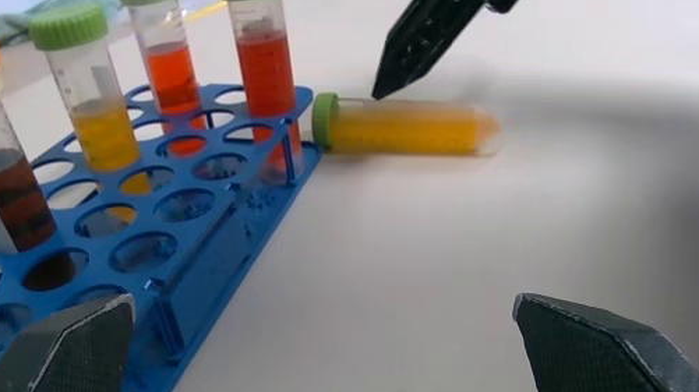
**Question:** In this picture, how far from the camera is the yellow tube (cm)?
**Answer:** ~35.3 centimeters

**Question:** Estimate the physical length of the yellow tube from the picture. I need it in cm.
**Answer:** ~11.1 centimeters

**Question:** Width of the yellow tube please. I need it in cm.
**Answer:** ~3.3 centimeters

